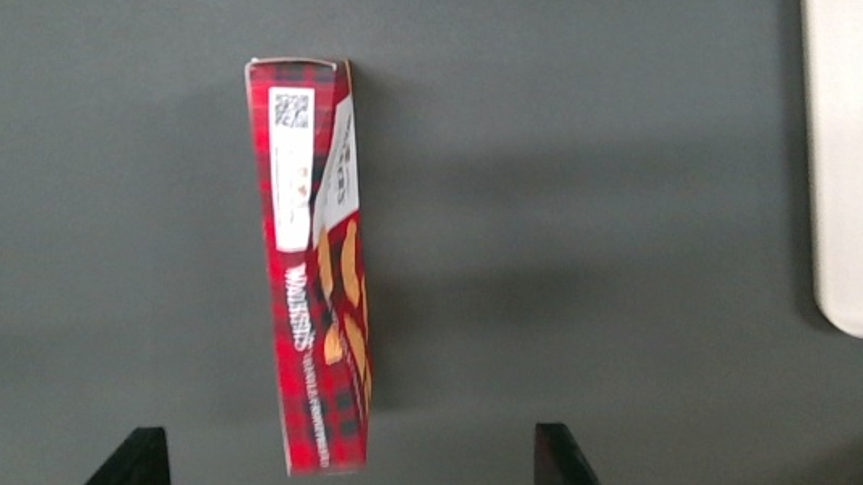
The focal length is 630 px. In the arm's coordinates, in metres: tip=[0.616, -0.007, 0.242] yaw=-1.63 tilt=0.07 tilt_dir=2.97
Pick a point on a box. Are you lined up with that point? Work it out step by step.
Box: at (312, 271)
Where the gripper would land: (374, 222)
Gap right in the image ≈ -0.027 m
Gap up in the image ≈ -0.001 m
Image right, in the arm's axes = (cos(yaw), sin(yaw)) = (cos(-1.63), sin(-1.63)) = (-0.059, -0.998)
Image up, in the arm's axes = (-sin(yaw), cos(yaw)) = (0.998, -0.059)
Move = gap right × image right + gap up × image up = -0.027 × (-0.059, -0.998) + (-0.001) × (0.998, -0.059) = (0.001, 0.027) m
New position = tip + move = (0.616, -0.007) + (0.001, 0.027) = (0.617, 0.020) m
Length of the move = √(0.001² + 0.027²) = 0.027 m
Lined up (within 0.02 m)? 0.027 ≥ 0.02, so no
